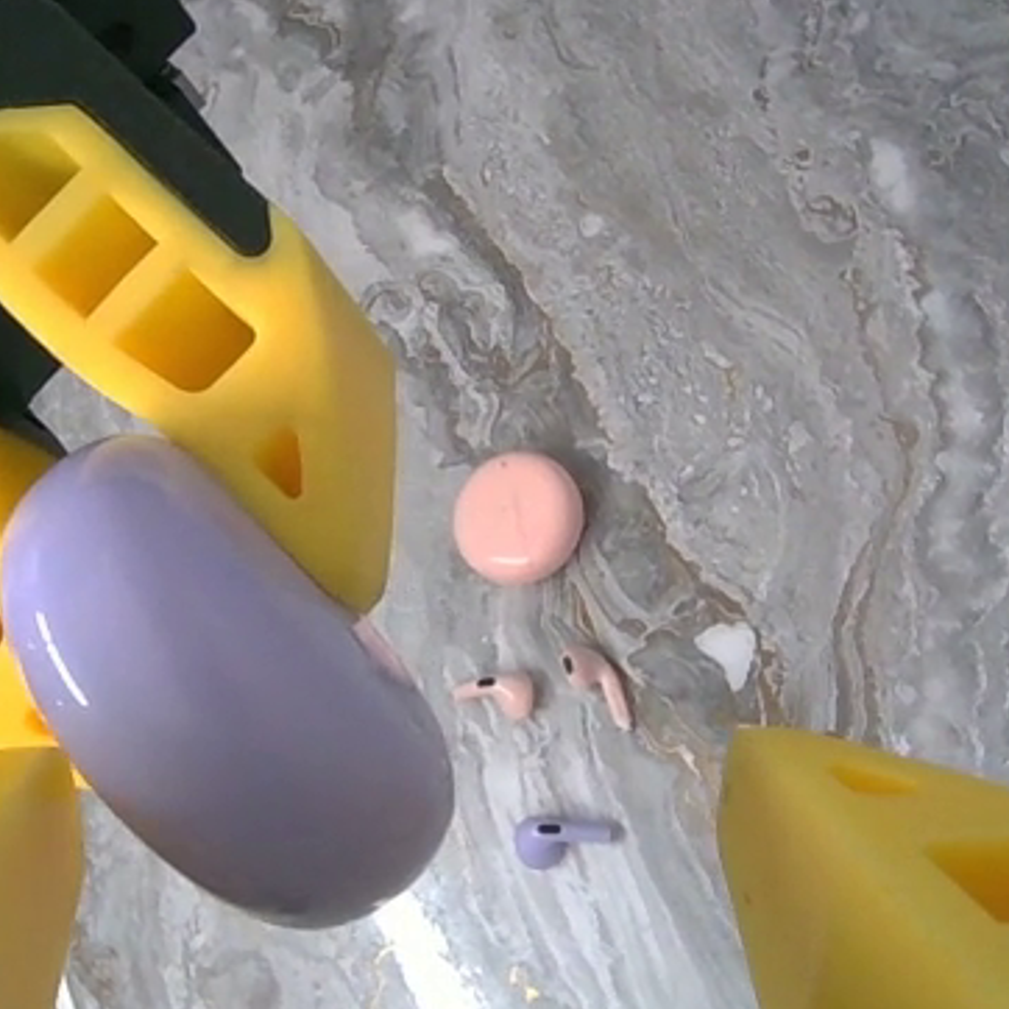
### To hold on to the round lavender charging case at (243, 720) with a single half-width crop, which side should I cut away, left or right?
Right.

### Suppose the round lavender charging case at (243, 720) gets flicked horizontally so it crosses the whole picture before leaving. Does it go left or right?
Right.

